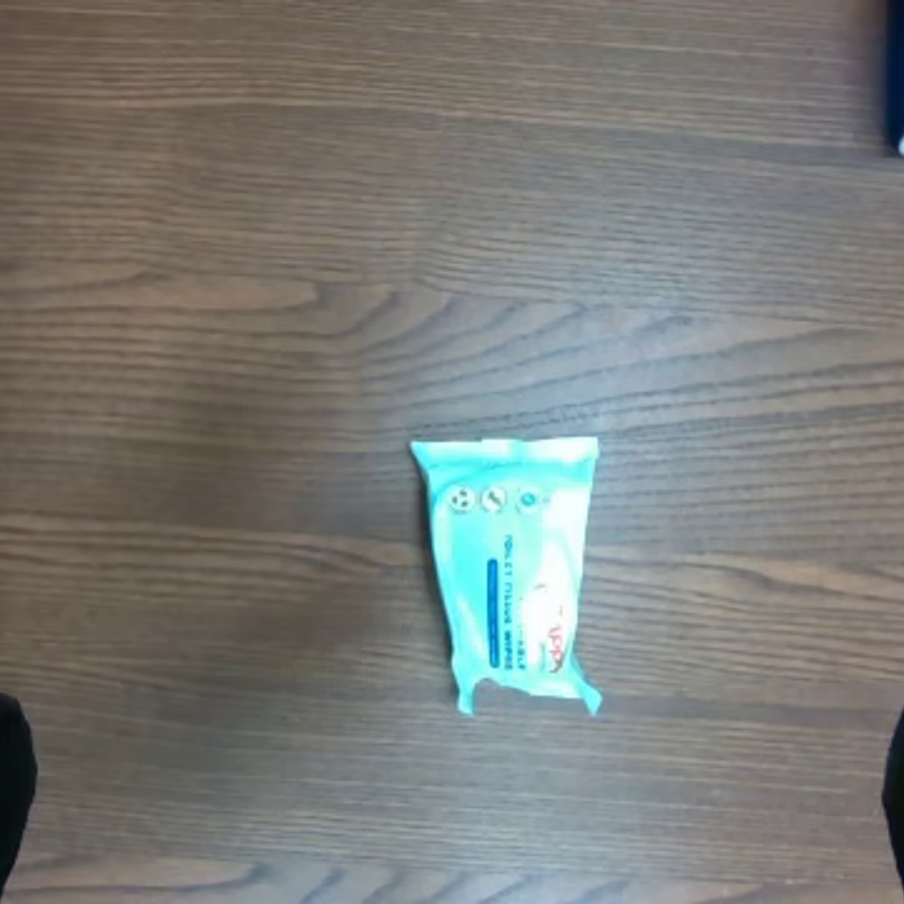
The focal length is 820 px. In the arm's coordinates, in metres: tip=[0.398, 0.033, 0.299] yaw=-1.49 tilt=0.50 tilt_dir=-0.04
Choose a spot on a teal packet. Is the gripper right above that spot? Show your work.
Teal packet: pixel (505, 485)
Where the gripper would land: (402, 546)
Offset right in the picture ≈ 0.048 m
Offset up in the picture ≈ 0.030 m
Picture right, in the arm's axes = (cos(yaw), sin(yaw)) = (cos(-1.49), sin(-1.49)) = (0.081, -0.997)
Picture up, in the arm's axes = (-sin(yaw), cos(yaw)) = (0.997, 0.081)
Move = offset right * picture right + offset up * picture up = 0.048 * (0.081, -0.997) + 0.030 * (0.997, 0.081) = (0.034, -0.045) m
Target = tip + move = (0.398, 0.033) + (0.034, -0.045) = (0.432, -0.012) m
Distance to move = sqrt(0.034^2 + (-0.045)^2) = 0.056 m
Lined up (within 0.02 m)? 0.056 >= 0.02, so no
